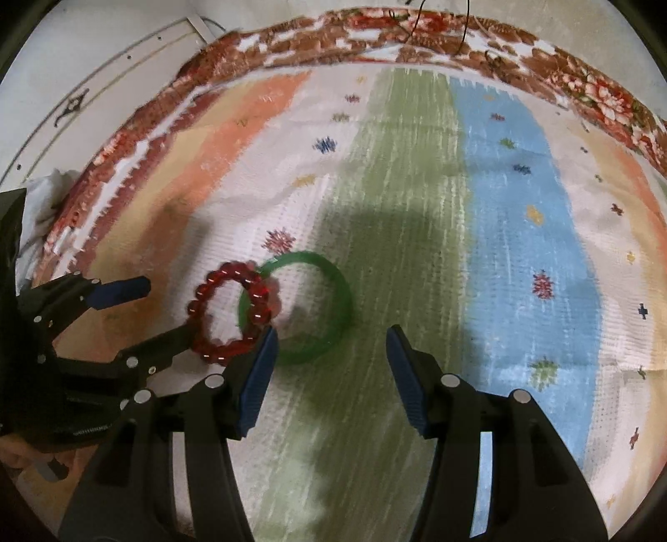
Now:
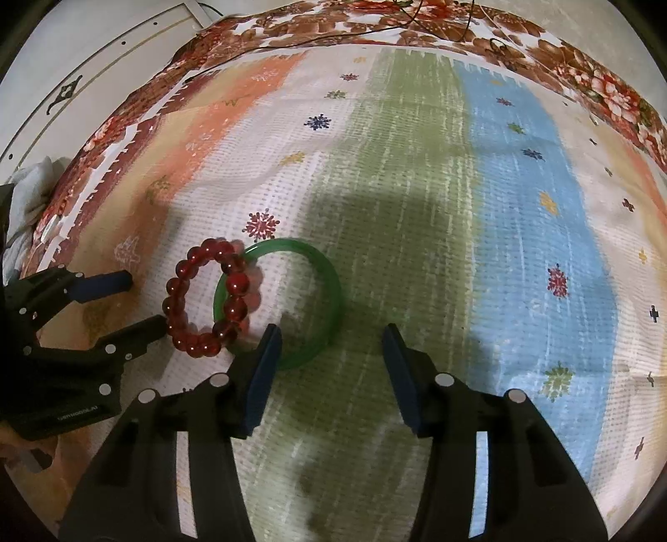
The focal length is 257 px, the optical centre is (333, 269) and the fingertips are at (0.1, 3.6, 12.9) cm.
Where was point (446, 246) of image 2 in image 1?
[441, 257]
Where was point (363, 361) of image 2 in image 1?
[371, 356]
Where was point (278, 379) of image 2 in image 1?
[295, 374]
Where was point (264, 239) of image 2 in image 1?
[282, 254]
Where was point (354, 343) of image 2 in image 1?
[362, 340]
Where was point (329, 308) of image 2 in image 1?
[339, 310]
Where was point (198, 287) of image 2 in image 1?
[221, 296]
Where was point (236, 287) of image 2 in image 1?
[258, 296]
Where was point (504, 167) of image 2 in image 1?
[493, 184]
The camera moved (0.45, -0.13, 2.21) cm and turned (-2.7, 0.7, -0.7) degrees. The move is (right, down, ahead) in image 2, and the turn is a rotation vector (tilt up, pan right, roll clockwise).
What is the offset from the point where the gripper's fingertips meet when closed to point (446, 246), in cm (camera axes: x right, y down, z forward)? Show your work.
Same point in image 1: (441, 257)
Lens distortion: small
With the camera's turn undone = (441, 257) rotated by (2.7, -0.7, 0.7) degrees = (438, 246)
Disparity in x = 438 - 446 = -8 px, too small to triangulate
Estimated depth ≈ 13.4 cm
Right of the camera ≈ 6.3 cm
Down from the camera ≈ -1.3 cm
Offset = (right, down, depth) - fingertips = (6.3, -1.3, 13.4) - (0.1, 3.6, 12.9) = (6.2, -4.9, 0.5) cm
Would closing now pinch that exact spot? no
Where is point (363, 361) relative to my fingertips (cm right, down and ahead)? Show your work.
Same point in image 1: (371, 356)
Lens distortion: small
With the camera's turn undone = (371, 356) rotated by (2.7, -0.7, 0.7) degrees = (366, 343)
Disparity in y = 343 - 361 = -18 px
Pixels from centre = 343 - 269 = 74 px
Depth = (focal length * move down - pixels from centre * move ahead) / disparity = (257 * (-0.13) - 74 * 2.21) / (-18) = (-33.41 - 163.54) / (-18) = -196.95 / (-18) = 10.9 cm
Right of the camera ≈ 1.3 cm
Down from the camera ≈ 4.1 cm
Offset = (right, down, depth) - fingertips = (1.3, 4.1, 10.9) - (0.1, 3.6, 12.9) = (1.2, 0.5, -2.0) cm
Would closing now pinch that exact spot? yes
